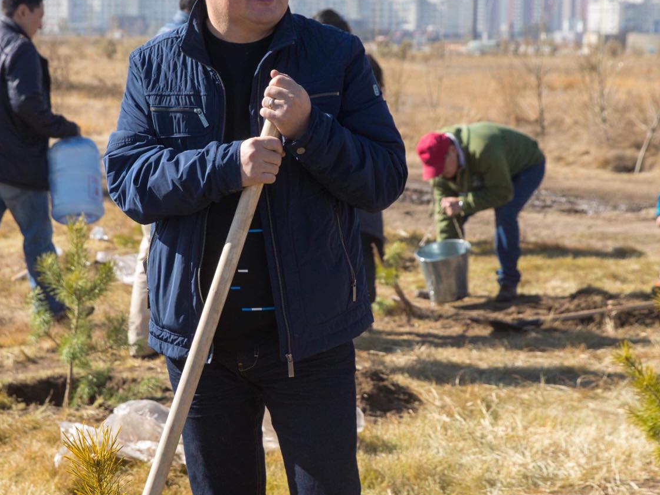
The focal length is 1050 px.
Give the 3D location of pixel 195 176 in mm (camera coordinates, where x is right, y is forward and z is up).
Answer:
(-286, 2231, 150)

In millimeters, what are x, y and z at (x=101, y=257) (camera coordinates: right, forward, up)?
(-1729, 7945, -75)

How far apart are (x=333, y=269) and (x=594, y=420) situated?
2.84 metres

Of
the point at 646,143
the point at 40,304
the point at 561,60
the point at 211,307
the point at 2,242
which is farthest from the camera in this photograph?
the point at 561,60

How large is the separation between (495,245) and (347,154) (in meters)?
6.46

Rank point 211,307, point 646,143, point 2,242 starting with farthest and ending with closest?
1. point 646,143
2. point 2,242
3. point 211,307

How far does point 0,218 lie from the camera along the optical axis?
6.18m

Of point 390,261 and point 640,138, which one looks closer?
point 390,261

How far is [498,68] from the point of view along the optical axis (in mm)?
32434

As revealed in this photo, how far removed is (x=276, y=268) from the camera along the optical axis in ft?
7.52

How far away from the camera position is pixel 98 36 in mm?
56519

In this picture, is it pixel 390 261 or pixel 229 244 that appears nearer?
pixel 229 244

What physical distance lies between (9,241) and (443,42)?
4152 cm

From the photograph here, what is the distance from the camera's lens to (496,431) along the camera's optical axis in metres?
4.69

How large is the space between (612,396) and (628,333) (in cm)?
140

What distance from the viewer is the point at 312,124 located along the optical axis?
219 centimetres

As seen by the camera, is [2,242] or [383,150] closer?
[383,150]

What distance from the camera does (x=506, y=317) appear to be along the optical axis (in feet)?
23.1

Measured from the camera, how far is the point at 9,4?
612cm

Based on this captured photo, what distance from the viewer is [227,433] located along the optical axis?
2.46m

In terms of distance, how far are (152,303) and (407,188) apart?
1121cm

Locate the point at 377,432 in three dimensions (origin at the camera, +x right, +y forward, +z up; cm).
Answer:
(21, 466, -82)

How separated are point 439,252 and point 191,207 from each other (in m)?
5.20
